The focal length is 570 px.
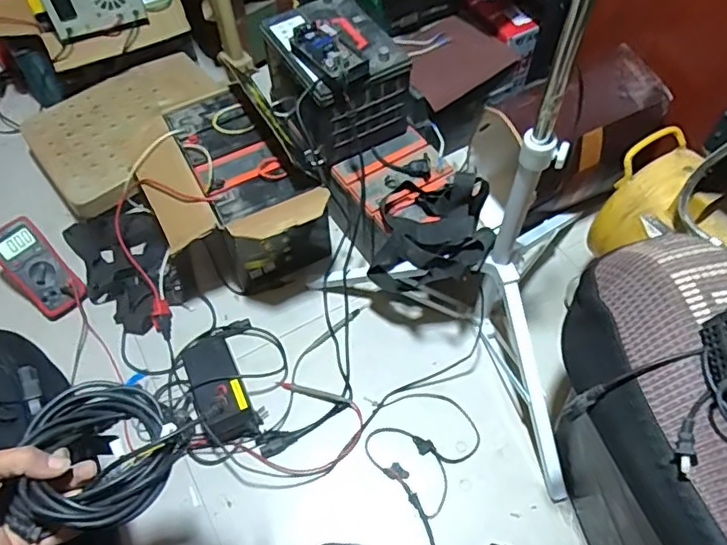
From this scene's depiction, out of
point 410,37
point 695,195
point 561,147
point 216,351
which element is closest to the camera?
point 561,147

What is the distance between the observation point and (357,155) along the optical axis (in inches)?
41.16

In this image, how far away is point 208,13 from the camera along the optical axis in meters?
1.219

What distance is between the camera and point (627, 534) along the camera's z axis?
718mm

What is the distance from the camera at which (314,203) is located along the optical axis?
2.958 ft

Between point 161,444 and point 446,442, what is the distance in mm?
569

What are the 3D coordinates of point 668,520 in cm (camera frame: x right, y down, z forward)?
(29.7, 24.4, 56.7)

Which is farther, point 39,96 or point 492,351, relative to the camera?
point 39,96

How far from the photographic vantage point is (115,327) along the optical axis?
104.4 centimetres

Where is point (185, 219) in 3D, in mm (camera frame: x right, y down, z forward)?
(-298, -88, 938)

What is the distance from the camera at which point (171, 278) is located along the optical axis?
1081 mm

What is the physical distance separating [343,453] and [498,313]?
38.6 centimetres

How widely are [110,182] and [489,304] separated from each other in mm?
753

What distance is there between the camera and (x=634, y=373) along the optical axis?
63.4 centimetres

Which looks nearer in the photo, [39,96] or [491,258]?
[491,258]

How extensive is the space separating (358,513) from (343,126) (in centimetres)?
62.4

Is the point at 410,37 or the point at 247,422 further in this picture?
the point at 410,37

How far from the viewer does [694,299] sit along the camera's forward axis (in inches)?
25.09

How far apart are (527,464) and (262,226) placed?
56.2 cm

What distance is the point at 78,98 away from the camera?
47.38 inches

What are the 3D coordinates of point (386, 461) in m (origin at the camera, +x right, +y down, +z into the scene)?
(0.036, 0.302, 0.904)

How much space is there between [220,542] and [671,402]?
0.649 m

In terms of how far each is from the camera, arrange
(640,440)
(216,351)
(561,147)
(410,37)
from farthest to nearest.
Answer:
(410,37) → (216,351) → (561,147) → (640,440)
